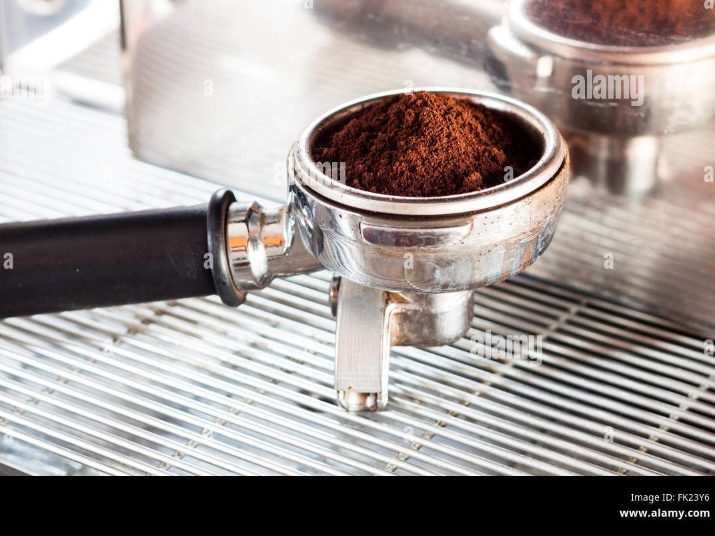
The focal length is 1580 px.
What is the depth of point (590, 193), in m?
0.470
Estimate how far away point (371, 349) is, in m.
0.419
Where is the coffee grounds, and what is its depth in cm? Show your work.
Location: (427, 147)
Edge pixels: (312, 149), (537, 147)
Span in pixels = sqrt((537 - 312)**2 + (149 - 147)**2) = 225 px
Physical span ~ 5.8 cm
Depth = focal length * physical span / span in pixels = 1580 * 5.8 / 225 = 40.7 cm
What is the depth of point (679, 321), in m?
0.472
